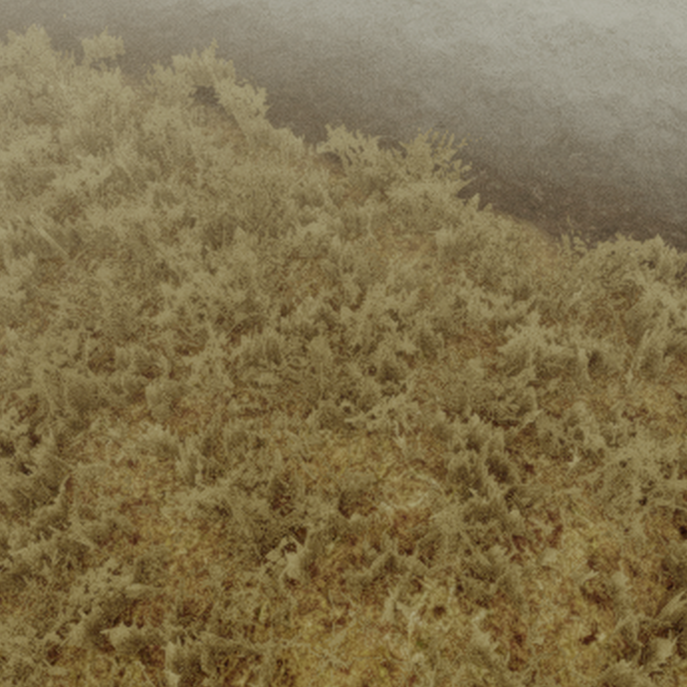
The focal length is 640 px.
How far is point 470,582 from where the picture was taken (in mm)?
3617

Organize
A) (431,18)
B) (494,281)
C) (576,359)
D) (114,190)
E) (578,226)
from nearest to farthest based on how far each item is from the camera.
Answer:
(576,359), (494,281), (578,226), (114,190), (431,18)

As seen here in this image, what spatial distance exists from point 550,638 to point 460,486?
93 centimetres

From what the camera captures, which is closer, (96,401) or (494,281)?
(96,401)

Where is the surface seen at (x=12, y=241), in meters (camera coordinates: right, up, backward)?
(-2.51, 0.82, -5.14)

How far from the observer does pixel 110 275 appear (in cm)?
443

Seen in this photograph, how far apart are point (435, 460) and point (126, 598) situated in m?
1.87

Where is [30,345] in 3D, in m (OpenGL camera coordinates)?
(-2.04, 0.03, -4.54)

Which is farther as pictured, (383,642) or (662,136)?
(662,136)

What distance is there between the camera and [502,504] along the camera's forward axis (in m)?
3.77

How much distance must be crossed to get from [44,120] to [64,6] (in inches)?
95.3

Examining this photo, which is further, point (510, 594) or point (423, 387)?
point (423, 387)

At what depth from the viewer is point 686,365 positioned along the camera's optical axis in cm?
455

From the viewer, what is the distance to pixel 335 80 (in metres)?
6.74

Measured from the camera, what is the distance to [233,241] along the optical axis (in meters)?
4.99

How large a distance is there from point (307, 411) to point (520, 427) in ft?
4.64

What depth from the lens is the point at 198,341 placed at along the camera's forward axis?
4738 millimetres

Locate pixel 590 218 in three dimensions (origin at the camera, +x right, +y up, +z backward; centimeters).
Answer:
(223, 113, -544)

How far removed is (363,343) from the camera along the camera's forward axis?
452 cm

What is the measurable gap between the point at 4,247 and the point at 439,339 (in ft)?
10.7

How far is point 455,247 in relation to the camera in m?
5.08

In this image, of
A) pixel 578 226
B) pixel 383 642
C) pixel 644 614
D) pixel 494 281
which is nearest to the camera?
pixel 644 614

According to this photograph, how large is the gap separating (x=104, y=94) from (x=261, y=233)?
196 cm
